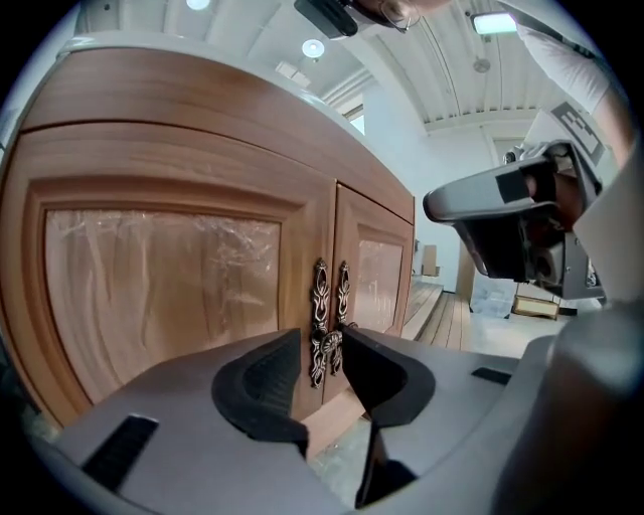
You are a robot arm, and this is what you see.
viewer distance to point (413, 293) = 5.1 ft.
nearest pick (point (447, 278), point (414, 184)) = Point (447, 278).
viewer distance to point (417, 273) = 7.6 ft.
